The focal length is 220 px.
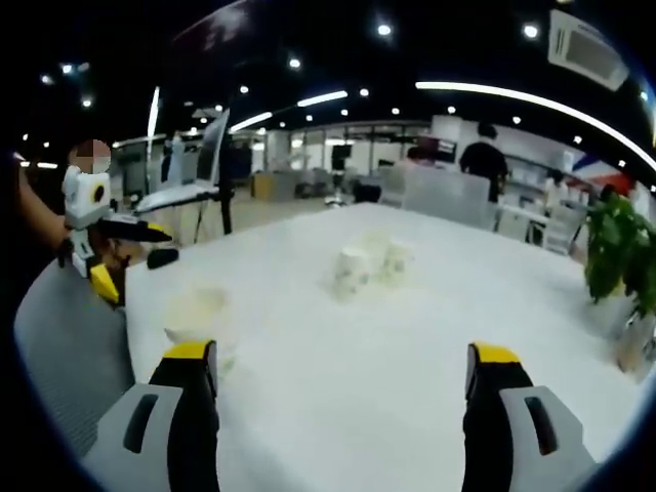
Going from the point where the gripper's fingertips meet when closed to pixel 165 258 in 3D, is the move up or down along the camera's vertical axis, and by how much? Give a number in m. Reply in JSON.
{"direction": "up", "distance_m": 0.030}

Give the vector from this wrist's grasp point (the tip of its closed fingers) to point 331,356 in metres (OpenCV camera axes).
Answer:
(-0.019, 0.075, 0.113)

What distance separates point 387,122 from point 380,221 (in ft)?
17.61

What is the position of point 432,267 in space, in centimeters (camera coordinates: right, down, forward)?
(22.5, 4.4, 48.6)

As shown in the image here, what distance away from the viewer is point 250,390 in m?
0.18

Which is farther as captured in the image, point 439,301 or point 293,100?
point 293,100

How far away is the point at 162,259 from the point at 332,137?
5.79m

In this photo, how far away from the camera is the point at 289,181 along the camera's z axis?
207.89 inches

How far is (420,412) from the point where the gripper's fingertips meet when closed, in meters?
0.14

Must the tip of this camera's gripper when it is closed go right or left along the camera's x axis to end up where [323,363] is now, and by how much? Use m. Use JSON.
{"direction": "left", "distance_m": 0.029}

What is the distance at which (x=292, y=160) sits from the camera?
5518 mm

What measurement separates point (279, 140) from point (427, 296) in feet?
19.91

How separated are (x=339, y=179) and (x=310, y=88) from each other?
2.46m

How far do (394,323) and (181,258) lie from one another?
0.51m

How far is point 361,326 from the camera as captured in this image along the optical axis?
29.5 cm

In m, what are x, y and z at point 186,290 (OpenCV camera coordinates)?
(-0.290, 0.080, 0.334)

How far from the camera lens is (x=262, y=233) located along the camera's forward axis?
26.07 inches

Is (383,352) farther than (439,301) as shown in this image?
No

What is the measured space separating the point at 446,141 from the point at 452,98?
2288 mm

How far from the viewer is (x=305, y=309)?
32.7 cm

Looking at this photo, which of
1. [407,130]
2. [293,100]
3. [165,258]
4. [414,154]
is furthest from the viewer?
[407,130]

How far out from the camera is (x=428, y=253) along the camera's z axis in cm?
56.7

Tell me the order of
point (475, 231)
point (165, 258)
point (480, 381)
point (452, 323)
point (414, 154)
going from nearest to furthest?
point (480, 381), point (452, 323), point (165, 258), point (475, 231), point (414, 154)

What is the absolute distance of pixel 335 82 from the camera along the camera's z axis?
346.1cm

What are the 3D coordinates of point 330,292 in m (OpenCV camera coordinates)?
(-0.013, 0.077, 0.374)

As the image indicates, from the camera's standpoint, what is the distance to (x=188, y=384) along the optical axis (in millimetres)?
54

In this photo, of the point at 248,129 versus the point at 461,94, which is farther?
the point at 248,129
